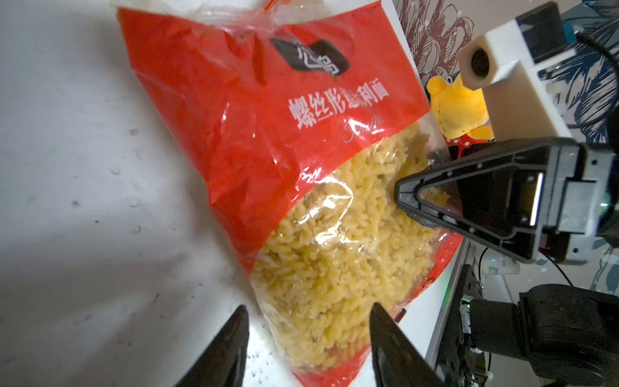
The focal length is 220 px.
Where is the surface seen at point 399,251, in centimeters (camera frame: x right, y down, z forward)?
(6.1, 3.9, 14.5)

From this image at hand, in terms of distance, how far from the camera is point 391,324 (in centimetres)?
7.9

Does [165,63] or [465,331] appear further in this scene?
[465,331]

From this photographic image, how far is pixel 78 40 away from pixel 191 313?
5.47 inches

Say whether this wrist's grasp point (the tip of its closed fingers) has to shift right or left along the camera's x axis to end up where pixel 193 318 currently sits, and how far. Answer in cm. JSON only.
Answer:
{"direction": "left", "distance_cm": 6.1}

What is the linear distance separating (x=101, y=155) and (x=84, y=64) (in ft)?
0.14

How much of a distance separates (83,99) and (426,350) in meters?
0.36

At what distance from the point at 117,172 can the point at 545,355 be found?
423 mm

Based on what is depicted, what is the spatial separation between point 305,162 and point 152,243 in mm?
87

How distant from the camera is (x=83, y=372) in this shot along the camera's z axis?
3.43 inches

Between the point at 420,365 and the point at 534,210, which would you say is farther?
the point at 534,210

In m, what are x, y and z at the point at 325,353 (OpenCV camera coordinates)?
(0.009, 0.082, 0.115)

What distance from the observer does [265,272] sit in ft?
0.34

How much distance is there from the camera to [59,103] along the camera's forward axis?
97mm

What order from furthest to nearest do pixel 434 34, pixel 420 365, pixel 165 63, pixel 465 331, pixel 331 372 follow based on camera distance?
1. pixel 434 34
2. pixel 465 331
3. pixel 331 372
4. pixel 165 63
5. pixel 420 365

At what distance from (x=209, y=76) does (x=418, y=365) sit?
0.12 metres

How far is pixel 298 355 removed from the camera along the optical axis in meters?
0.12

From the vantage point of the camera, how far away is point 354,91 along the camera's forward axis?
0.12 m

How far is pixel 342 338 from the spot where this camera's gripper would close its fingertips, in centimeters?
3.8

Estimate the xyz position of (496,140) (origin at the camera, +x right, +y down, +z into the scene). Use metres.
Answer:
(0.146, -0.035, 0.168)

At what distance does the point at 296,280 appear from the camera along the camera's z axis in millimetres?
106

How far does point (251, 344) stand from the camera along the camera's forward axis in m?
0.13

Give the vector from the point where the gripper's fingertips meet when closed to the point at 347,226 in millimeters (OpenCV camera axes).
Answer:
(21, -31, 23)

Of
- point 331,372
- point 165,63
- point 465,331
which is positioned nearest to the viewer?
point 165,63

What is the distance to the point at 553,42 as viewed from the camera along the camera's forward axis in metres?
0.13

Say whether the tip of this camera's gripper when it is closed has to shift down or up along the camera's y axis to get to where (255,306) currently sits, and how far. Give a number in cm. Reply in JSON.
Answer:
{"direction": "down", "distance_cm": 1.9}

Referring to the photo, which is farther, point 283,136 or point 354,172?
point 354,172
